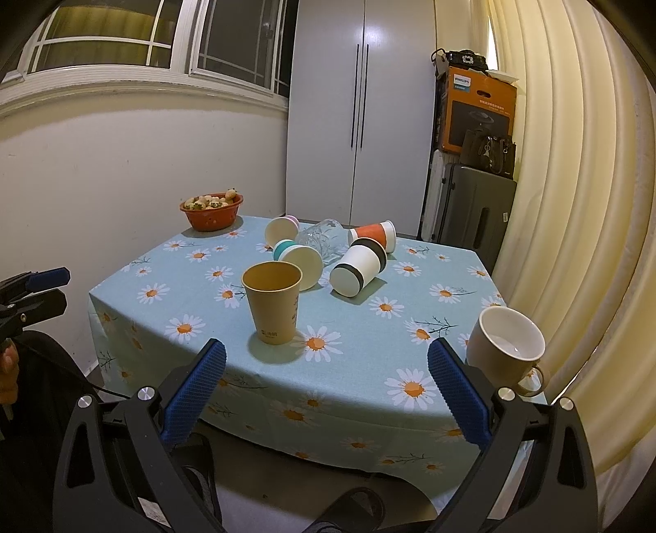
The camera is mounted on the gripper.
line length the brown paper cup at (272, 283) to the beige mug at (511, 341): 339 mm
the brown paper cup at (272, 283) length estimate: 102 mm
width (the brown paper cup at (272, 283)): 57 mm
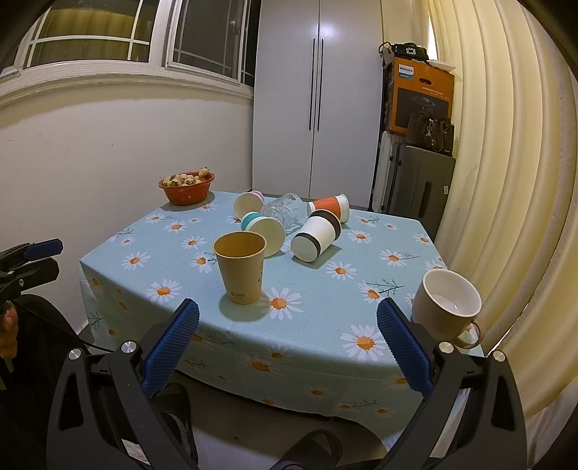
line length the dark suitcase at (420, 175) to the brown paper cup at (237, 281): 1198 mm
